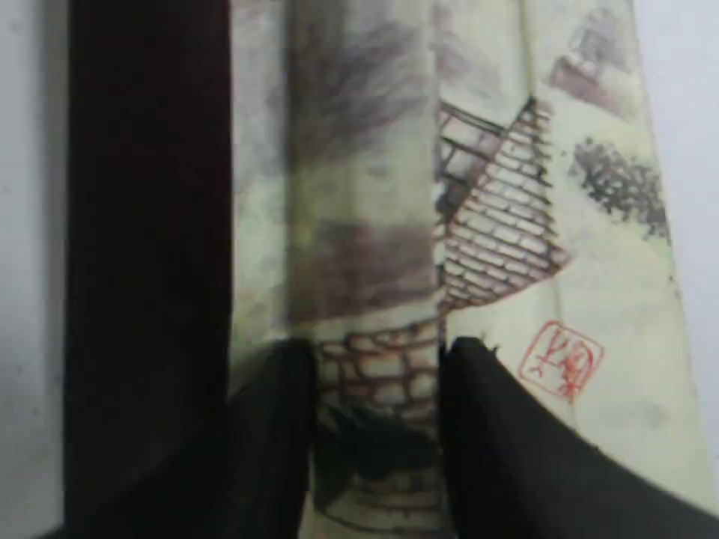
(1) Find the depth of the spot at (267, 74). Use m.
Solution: The depth is 0.11 m.
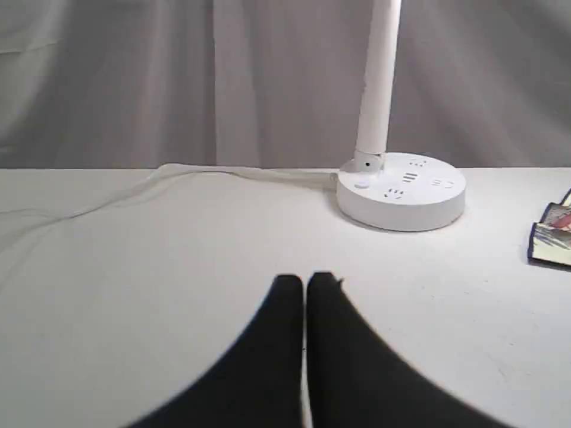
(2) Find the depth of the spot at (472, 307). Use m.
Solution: The depth is 0.45 m.
